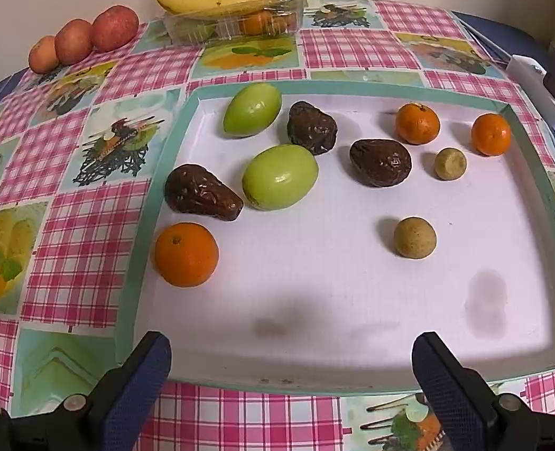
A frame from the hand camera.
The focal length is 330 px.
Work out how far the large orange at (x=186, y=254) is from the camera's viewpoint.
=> 0.177m
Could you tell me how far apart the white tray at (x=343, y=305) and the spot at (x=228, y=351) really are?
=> 0.072m
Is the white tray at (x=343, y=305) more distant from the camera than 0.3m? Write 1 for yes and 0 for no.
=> 0
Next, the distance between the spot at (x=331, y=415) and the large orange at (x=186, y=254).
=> 0.121m
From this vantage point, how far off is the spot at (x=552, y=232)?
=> 0.178m
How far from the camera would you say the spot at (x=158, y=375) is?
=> 0.092m
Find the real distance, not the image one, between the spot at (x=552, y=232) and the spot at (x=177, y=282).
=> 0.266m
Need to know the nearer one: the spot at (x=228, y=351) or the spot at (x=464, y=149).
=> The spot at (x=228, y=351)
